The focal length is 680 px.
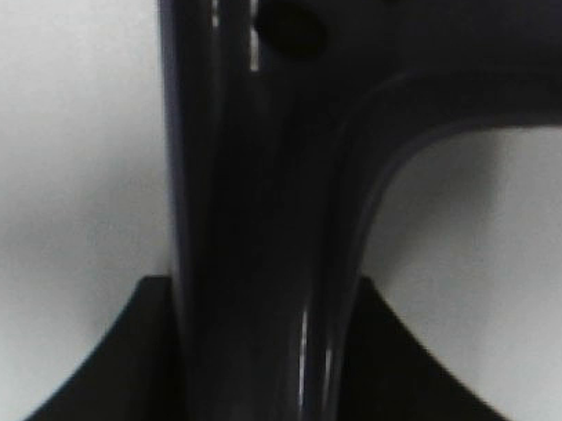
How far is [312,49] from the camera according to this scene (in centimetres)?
11.0

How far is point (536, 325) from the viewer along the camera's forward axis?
139 mm

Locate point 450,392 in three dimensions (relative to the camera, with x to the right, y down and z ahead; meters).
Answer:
(0.020, 0.021, 0.085)

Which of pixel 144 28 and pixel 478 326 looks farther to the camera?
pixel 478 326

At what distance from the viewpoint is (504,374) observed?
0.144 meters

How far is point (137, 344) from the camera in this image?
0.308 ft

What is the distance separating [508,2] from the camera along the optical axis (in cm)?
10.9

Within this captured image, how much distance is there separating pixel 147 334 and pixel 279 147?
1.54 inches

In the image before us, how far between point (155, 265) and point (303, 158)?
3.4 cm

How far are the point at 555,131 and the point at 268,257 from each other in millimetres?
55

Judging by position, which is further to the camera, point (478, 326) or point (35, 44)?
point (478, 326)

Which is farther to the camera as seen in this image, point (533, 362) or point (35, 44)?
point (533, 362)

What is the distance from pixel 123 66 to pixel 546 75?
7.1 cm

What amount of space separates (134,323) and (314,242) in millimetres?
38

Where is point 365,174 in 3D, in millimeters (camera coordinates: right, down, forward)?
(15, -6, 120)

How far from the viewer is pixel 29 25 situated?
0.106 meters

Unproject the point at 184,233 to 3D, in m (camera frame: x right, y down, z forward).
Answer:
(-0.017, 0.004, 0.121)

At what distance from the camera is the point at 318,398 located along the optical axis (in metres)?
0.127

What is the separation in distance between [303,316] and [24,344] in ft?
0.178

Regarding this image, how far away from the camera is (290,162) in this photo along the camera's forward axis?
118 millimetres

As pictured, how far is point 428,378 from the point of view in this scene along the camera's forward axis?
8.8cm
